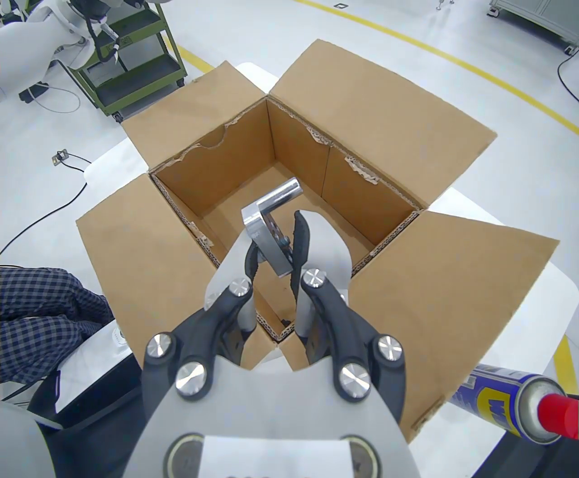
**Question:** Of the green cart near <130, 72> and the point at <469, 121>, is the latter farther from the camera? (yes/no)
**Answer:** no

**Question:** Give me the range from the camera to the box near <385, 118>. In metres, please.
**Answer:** 0.278 m

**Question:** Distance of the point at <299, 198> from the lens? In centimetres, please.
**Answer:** 45.3 cm

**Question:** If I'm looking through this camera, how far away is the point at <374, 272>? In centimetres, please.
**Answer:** 22.7 cm

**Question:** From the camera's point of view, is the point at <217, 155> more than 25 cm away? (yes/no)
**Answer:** yes

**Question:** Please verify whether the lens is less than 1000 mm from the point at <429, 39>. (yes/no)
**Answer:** no

